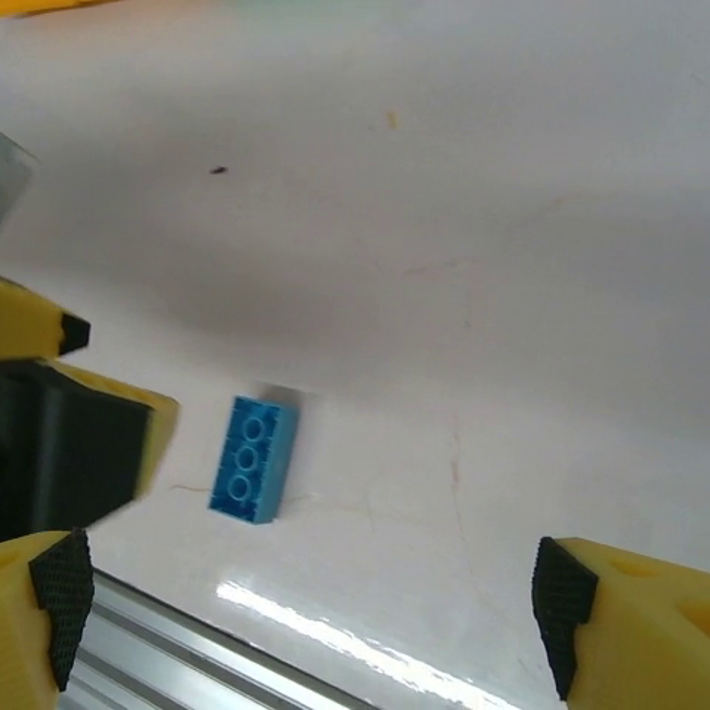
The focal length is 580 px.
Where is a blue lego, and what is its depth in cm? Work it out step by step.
Location: (259, 437)
Endpoints: (241, 518), (269, 402)
Size in the image = √((269 − 241)² + (518 − 402)²) = 119 px
Real size ≈ 6.4 cm
Distance from the camera = focal length × real size ÷ size in the image = 580 × 6.4 ÷ 119 = 31.2 cm
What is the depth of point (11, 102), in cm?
51.2
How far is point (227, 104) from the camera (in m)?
0.40
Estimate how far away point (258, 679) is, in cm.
30.9
